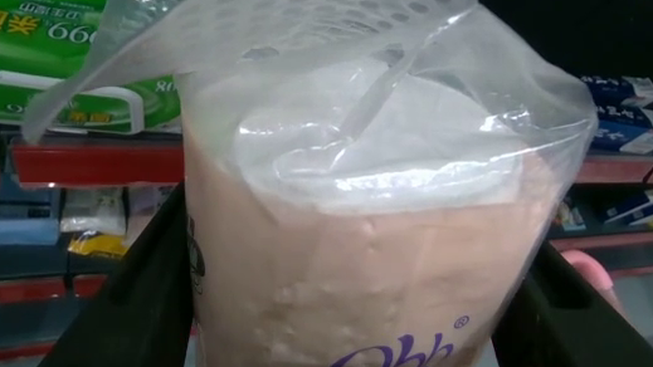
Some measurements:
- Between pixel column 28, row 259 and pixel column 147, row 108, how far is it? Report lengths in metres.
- A string stretched from pixel column 147, row 108 to pixel column 28, row 259 would measure 0.512m.
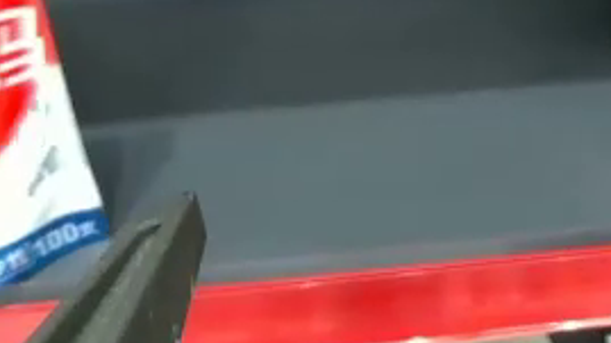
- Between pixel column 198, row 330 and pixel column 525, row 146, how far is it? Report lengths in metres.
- A string stretched from pixel column 525, row 146 to pixel column 198, row 330 would measure 0.189m.
